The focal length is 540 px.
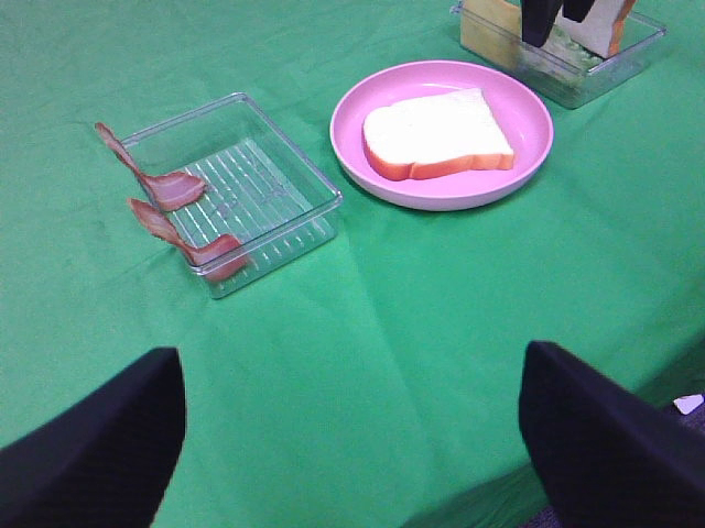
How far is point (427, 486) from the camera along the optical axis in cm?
34.2

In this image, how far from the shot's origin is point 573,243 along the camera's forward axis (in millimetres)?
459

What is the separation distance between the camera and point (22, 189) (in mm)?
544

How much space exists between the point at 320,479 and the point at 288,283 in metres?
0.158

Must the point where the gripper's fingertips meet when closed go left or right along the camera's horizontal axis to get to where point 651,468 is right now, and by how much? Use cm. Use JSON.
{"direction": "right", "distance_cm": 4.1}

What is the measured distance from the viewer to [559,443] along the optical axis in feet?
0.337

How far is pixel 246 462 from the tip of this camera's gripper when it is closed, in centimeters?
27.1

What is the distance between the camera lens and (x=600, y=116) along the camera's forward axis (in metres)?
0.564

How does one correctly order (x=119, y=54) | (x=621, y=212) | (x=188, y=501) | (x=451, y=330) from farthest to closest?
(x=119, y=54), (x=621, y=212), (x=451, y=330), (x=188, y=501)

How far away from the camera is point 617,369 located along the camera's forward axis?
0.390 metres

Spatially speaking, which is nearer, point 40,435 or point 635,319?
point 40,435

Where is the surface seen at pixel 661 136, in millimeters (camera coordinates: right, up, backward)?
(305, 101, -537)

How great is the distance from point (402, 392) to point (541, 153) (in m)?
0.259

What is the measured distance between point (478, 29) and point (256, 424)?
49.2cm

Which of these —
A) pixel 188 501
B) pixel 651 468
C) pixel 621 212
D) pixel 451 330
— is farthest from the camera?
pixel 621 212

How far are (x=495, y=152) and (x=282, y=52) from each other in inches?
12.77

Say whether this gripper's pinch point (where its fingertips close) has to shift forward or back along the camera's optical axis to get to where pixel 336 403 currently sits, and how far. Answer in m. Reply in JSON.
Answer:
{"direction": "forward", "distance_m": 0.258}

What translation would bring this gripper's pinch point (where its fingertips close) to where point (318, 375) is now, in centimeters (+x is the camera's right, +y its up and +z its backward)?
(-2.3, -6.7, -27.3)

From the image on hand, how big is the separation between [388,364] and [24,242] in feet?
1.146

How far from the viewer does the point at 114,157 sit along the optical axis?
1.866 ft

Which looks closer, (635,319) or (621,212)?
(635,319)

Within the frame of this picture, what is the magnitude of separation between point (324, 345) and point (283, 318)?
0.137 feet

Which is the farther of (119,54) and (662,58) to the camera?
(119,54)

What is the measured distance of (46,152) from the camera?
581 mm

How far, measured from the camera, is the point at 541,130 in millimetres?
521

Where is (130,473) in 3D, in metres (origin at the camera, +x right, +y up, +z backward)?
(-0.037, -0.040, -0.094)

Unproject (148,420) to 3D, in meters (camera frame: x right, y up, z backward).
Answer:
(-0.037, -0.033, -0.100)
